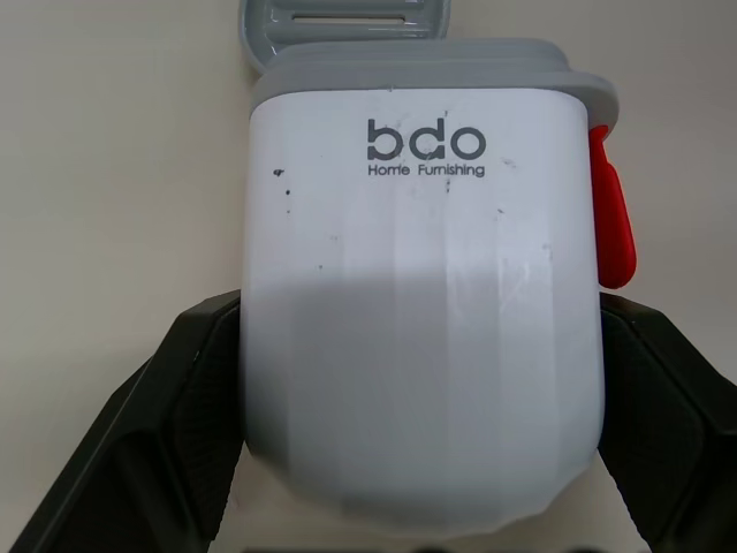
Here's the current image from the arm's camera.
Query: depth from camera for the red latch at (610, 218)
Give it in mm. Number only.
Result: 80
Query: Check whether the distance from the camera to the spot at pixel (491, 59) is below 31 millimeters.
Result: no
Query: Tell me the distance from the camera to the spot at pixel (294, 333). Give it in mm. Number only.
Result: 68
Query: Could you estimate how far the spot at pixel (362, 252) is from the camera (mm)? Number only.
Result: 69
Query: Camera-to-spot at pixel (350, 480) range (mm)? Number only.
Result: 66
Query: Has the spot at pixel (415, 396) got more than 86 millimeters of space between it and the camera?
Result: no
